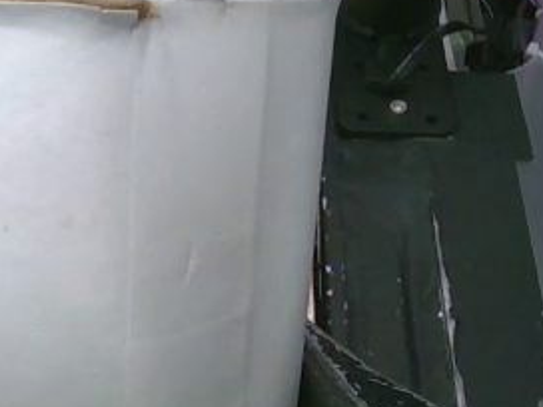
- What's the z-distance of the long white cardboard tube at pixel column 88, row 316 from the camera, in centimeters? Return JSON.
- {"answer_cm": 8.0}
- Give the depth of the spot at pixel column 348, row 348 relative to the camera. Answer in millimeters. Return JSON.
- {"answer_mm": 409}
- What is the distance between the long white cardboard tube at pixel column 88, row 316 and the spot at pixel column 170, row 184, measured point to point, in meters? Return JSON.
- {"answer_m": 0.016}
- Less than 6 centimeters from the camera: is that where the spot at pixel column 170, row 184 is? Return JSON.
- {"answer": false}
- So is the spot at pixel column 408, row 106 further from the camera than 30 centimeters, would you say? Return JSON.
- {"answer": true}
